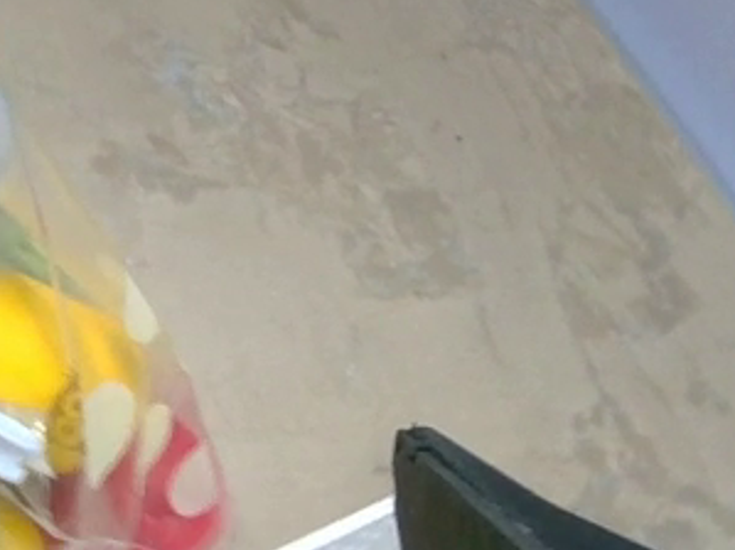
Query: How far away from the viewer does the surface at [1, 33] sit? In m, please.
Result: I'd estimate 0.569 metres.
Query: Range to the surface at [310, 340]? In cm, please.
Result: Around 54.9 centimetres.
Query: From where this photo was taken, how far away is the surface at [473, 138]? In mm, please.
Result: It's roughly 681 millimetres from the lens.
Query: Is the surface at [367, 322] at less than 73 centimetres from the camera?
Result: Yep.
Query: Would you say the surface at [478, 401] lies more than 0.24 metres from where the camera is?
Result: Yep.
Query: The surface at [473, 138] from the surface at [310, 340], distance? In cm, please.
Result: The distance is about 20.1 centimetres.
